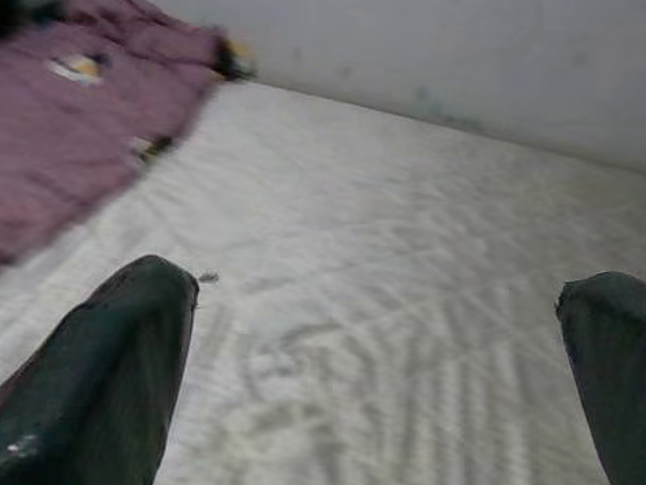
### Quick one: point (396, 360) or point (246, 470), which is farther out from the camera?
point (396, 360)

### Quick one: point (494, 451) or point (316, 265), which is farther out from the camera?
point (316, 265)

### Quick one: point (476, 482) or point (40, 275), which is farther out from the camera?
point (40, 275)

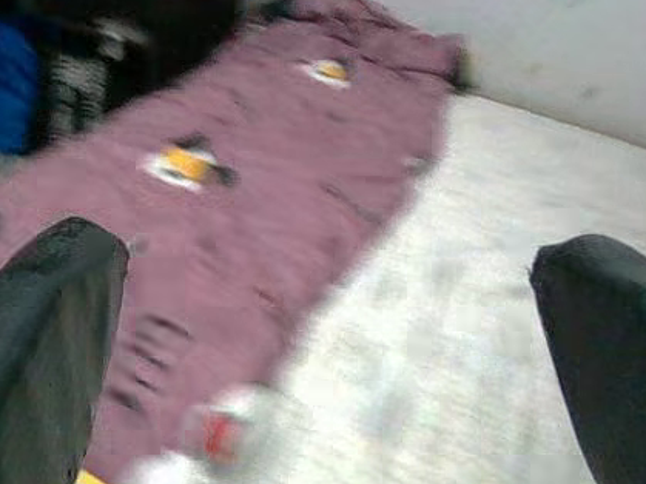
### Quick one: point (427, 168) or point (446, 296), which is farther out from the camera?
point (427, 168)

### Quick one: point (228, 355) or point (144, 222), which is farther out from the camera?
point (144, 222)

### Quick one: point (270, 162) or point (430, 305), which is farther out from the camera?
point (270, 162)

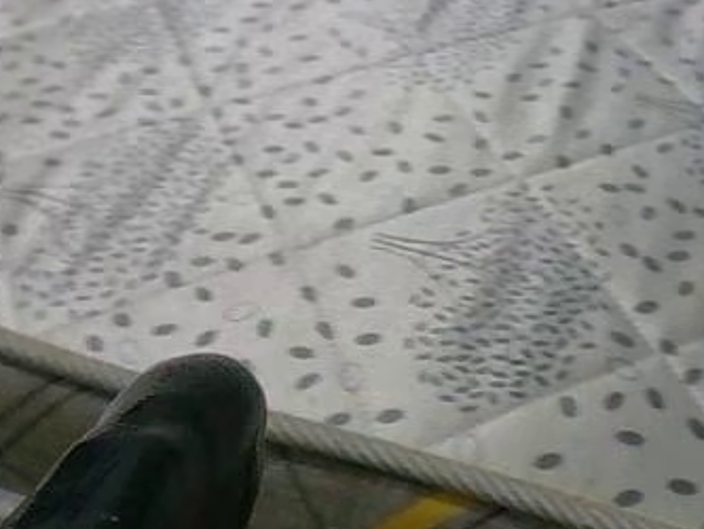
### Quick one: point (231, 375) or point (576, 233), which is farther out from the camera?
point (576, 233)

### Quick one: point (557, 41) or point (170, 284), which is farther out from the camera?
point (557, 41)

### Quick one: point (104, 462) or point (569, 320), which is farther out from the camera?
point (569, 320)

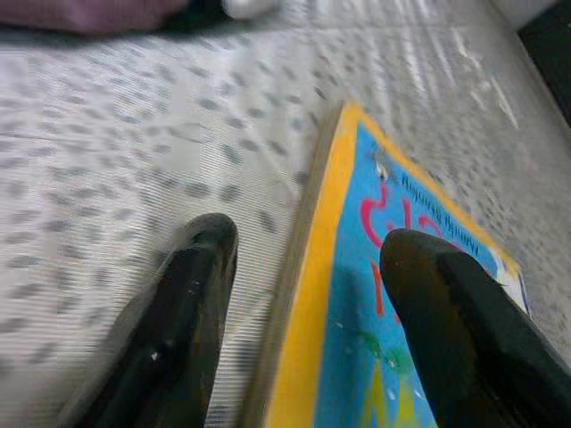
### Quick one: point (288, 80) or point (229, 270), which is farther out from the camera?
point (288, 80)

### Quick one: point (134, 246) or point (509, 234), which is farther out from the camera?
point (509, 234)

### Quick one: point (146, 209) or point (409, 260), which is farther out from the camera?
point (146, 209)

